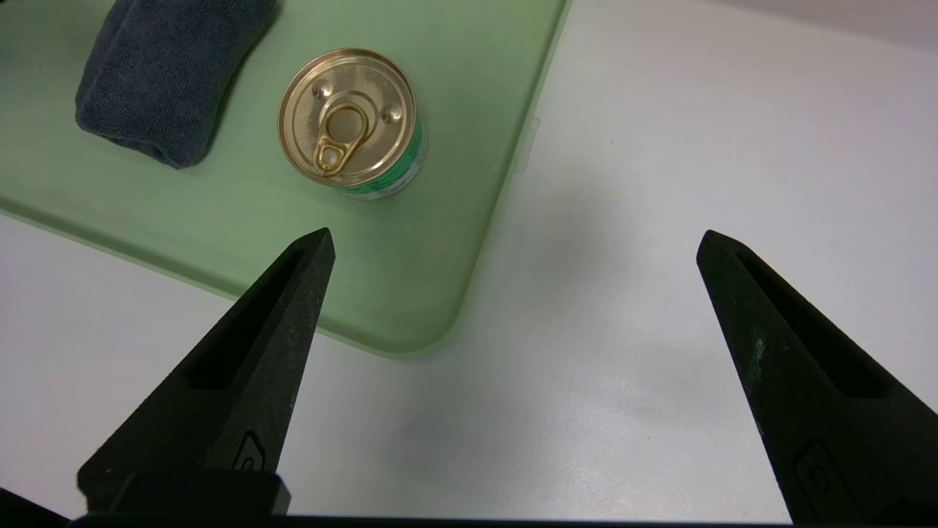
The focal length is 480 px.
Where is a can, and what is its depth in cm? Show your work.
Position in the image: (353, 130)
Opposite edges: (283, 149), (415, 104)
Size in the image = sqrt((415 - 283)^2 + (149 - 104)^2) = 139 px
Real size: about 6.4 cm
Depth = focal length * real size / size in the image = 480 * 6.4 / 139 = 22.1 cm
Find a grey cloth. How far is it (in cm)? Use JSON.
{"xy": [174, 45], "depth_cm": 22.2}
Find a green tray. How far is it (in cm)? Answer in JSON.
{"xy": [203, 221], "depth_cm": 25.9}
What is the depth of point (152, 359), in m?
0.256
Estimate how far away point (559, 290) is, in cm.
23.7
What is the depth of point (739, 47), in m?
0.240
